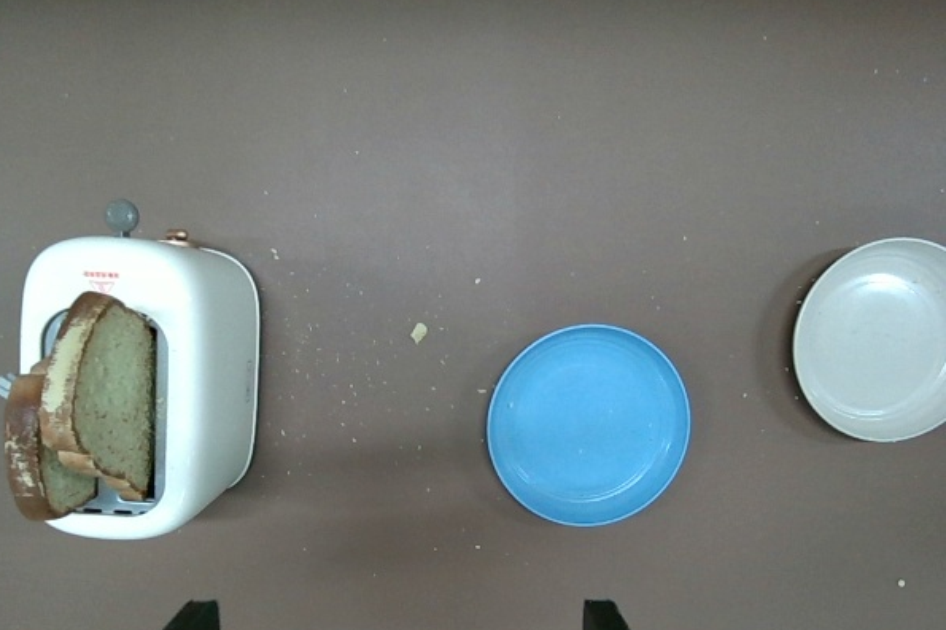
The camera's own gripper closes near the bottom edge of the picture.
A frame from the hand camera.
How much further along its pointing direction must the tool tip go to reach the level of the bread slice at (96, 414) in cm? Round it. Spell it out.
Twenty-one centimetres
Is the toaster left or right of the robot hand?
Left
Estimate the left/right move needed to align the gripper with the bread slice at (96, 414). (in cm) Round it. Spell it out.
Twenty centimetres to the left
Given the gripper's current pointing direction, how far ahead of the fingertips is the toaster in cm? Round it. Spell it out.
Twenty-nine centimetres
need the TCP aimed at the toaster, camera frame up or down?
Up
